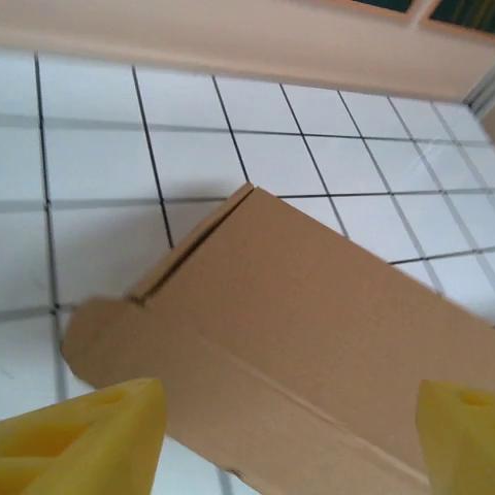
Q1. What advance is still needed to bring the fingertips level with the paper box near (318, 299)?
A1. Looks like 17 cm.

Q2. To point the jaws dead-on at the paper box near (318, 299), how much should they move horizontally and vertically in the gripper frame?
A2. Move the gripper 2 cm right and 8 cm down.

